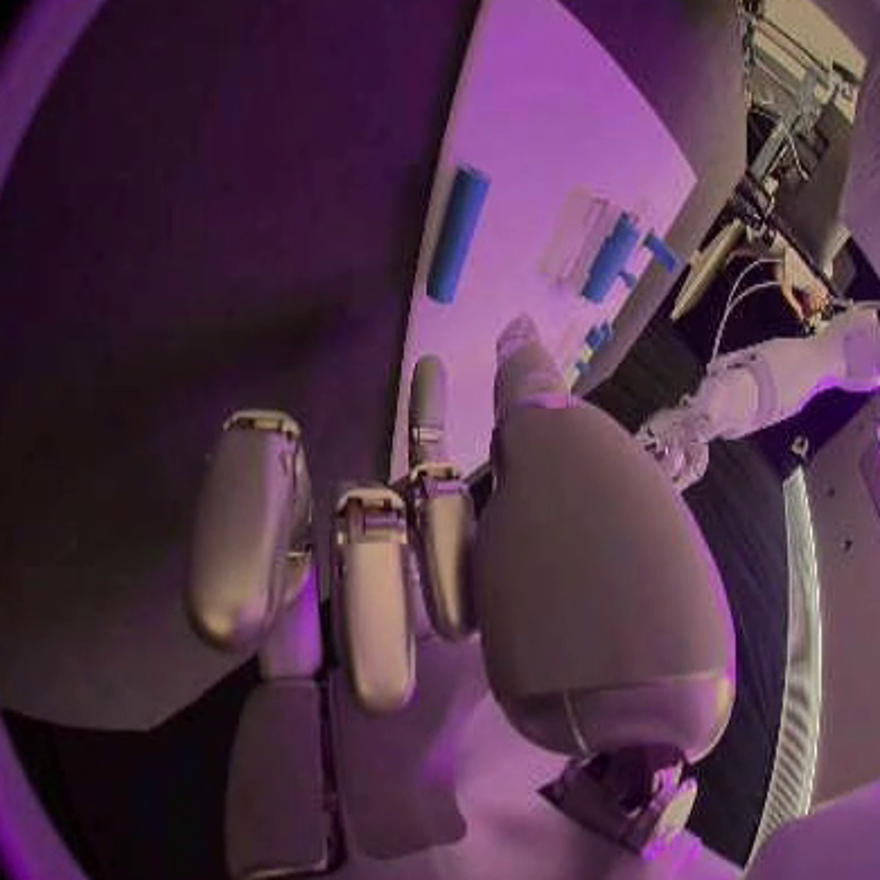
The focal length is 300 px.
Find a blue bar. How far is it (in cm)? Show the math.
Position in the image: (459, 235)
Edges: (436, 300), (475, 170)
Size in pixels = √((475 - 436)² + (300 - 170)²) = 136 px
True size ≈ 4.9 cm
Depth = focal length × true size / size in pixels = 300 × 4.9 / 136 = 10.8 cm
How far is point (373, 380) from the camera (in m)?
0.17
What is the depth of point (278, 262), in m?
0.09
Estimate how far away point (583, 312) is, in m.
0.31
